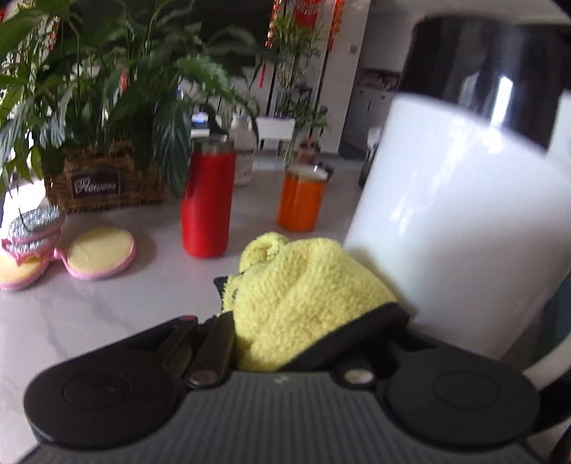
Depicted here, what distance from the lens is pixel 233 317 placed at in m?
0.091

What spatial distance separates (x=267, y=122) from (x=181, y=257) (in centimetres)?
191.1

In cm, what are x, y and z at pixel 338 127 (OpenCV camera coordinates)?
(58.9, -119.1, 262.9)

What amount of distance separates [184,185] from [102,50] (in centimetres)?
40.1

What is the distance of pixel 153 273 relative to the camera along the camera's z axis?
31.1 centimetres

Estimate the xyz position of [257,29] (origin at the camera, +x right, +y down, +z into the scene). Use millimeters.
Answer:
(-207, -1653, 1608)

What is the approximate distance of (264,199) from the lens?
0.577 metres

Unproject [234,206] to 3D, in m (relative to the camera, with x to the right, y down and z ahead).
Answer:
(-0.096, -0.063, 0.514)

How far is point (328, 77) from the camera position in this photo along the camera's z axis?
2249mm

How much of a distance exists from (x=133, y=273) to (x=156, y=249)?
62 millimetres

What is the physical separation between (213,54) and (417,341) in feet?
1.313

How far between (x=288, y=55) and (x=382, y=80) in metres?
2.115

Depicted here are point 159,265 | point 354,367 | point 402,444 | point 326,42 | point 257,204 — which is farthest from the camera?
point 326,42

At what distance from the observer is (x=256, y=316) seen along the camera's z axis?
0.280ft

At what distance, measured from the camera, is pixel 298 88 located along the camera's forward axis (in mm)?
2159

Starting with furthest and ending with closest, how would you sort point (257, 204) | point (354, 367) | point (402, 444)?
point (257, 204), point (354, 367), point (402, 444)

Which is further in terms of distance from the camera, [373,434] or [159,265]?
[159,265]

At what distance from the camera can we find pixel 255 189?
2.025 feet

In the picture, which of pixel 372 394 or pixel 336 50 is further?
pixel 336 50

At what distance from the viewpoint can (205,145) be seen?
27.5 cm

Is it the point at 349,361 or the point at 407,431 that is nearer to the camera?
the point at 407,431

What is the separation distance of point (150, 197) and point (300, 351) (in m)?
0.457

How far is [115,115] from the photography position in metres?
0.226
